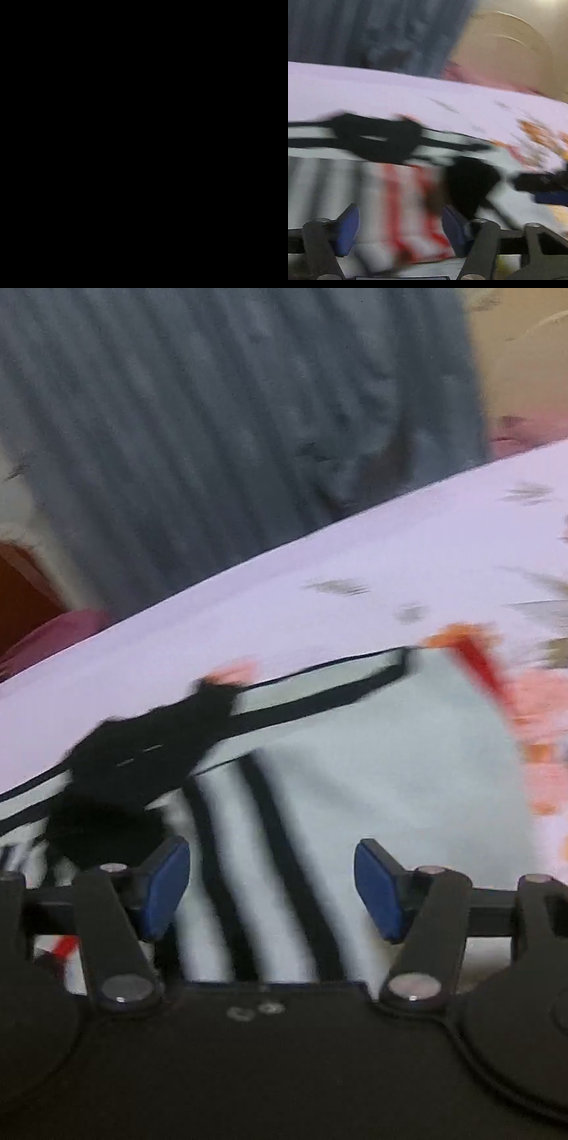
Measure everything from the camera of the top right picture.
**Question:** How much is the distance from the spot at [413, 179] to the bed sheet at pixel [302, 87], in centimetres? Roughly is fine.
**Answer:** 26

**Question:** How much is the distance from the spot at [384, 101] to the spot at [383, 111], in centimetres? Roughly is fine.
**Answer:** 4

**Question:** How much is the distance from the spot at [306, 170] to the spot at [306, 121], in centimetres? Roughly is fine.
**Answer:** 10

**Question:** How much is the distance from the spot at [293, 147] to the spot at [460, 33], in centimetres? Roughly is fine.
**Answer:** 151

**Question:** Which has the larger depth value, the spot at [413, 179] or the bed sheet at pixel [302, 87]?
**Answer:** bed sheet at pixel [302, 87]

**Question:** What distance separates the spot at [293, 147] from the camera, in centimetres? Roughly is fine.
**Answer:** 26

